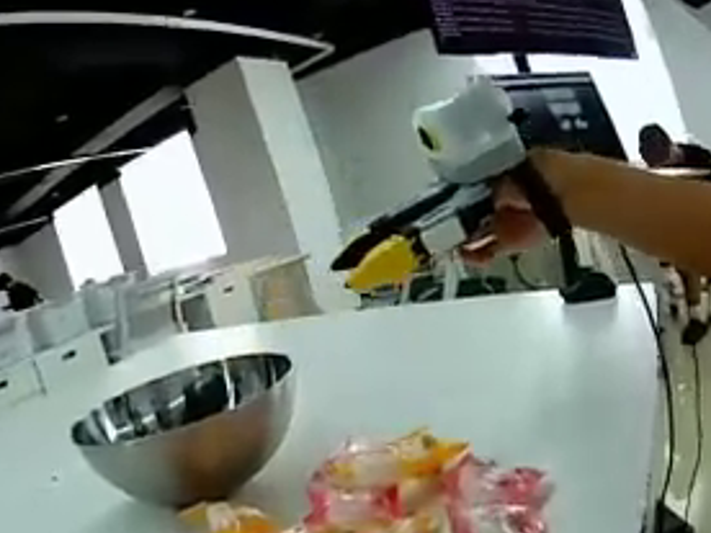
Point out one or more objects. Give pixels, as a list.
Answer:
- steel bowl (184, 423)

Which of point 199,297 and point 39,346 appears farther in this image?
point 199,297

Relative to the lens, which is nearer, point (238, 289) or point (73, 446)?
point (73, 446)

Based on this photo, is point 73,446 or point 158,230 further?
point 158,230

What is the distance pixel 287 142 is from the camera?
15.105 feet

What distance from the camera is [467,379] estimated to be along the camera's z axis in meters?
0.57

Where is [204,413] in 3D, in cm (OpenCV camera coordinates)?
(-14.1, 13.7, 48.3)

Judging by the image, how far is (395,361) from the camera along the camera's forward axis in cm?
69.7

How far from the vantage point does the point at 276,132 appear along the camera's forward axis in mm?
4528

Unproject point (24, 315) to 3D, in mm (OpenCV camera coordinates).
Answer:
(-1591, 176, 2287)

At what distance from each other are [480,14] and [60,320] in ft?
7.96

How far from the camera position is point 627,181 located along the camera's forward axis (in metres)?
0.41

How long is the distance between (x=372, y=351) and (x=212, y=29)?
3702mm

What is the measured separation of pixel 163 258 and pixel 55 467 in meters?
5.09

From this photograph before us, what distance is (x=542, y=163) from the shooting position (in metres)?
0.43

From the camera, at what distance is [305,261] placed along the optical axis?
13.840 ft

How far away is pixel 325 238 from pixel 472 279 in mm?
2161

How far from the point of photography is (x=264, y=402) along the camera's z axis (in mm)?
378
